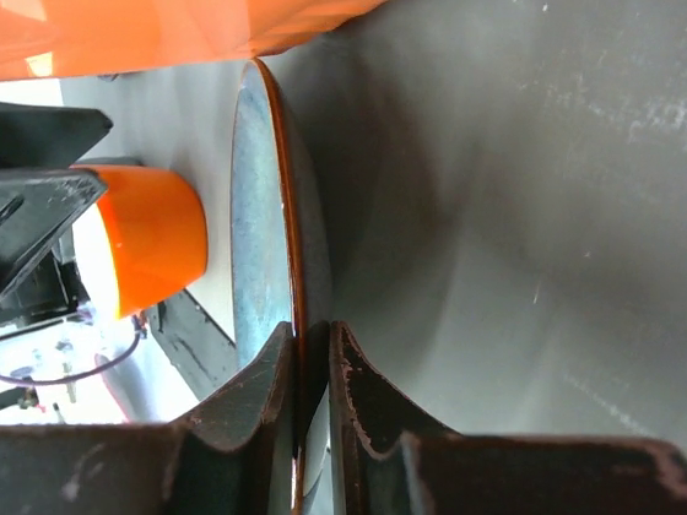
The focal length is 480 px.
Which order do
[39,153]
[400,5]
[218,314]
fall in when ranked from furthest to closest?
[218,314]
[39,153]
[400,5]

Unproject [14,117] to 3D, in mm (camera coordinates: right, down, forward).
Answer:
(-183, -78, 259)

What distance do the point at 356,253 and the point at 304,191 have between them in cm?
9.9

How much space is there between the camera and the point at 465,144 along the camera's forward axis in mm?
172

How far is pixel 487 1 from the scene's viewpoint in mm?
153

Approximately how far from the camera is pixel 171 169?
1.287 feet

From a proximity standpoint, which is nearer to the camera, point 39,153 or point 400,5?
point 400,5

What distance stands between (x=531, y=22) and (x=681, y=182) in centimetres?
6.2

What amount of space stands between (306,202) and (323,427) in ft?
0.211

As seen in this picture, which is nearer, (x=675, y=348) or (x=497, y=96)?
(x=675, y=348)

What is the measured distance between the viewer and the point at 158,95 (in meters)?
0.374

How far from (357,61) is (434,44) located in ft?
0.134

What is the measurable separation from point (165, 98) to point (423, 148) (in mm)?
259

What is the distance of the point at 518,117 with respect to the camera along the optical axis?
155 millimetres

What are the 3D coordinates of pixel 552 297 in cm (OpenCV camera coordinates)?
(6.9, 1.3, 16.0)

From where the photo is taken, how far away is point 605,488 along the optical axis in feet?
0.105

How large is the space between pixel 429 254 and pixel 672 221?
0.086m

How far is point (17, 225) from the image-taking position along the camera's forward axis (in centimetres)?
21.6

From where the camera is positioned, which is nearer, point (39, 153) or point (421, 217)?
point (421, 217)

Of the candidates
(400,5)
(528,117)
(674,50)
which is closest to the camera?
(674,50)

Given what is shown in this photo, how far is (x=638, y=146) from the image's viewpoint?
131 millimetres

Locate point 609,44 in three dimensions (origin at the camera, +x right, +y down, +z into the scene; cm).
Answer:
(7.1, -5.7, 13.1)

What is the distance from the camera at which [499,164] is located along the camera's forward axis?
16.4 cm
